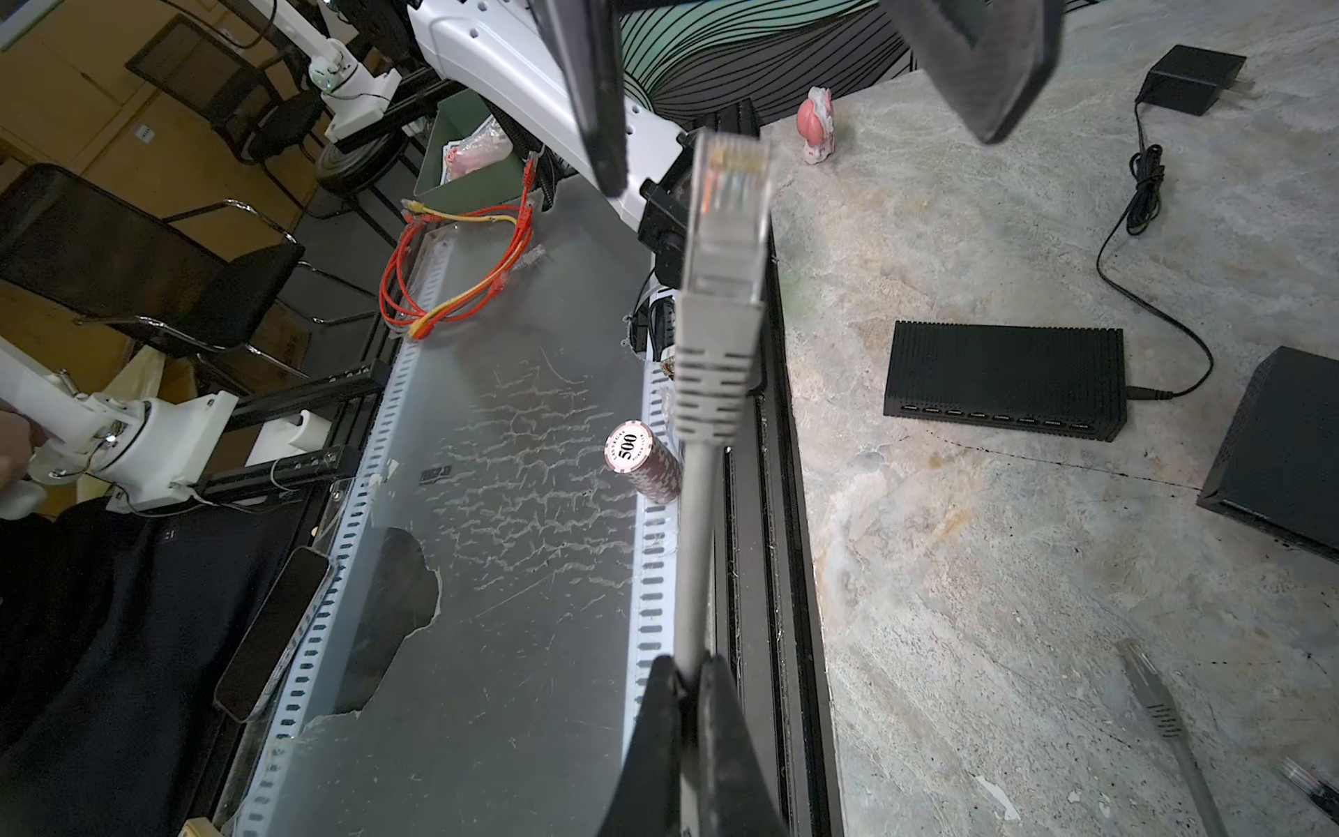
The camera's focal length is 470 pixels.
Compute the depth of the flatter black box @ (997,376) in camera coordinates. 32.8 cm
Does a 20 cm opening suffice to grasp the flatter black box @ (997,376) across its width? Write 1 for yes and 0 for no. 1
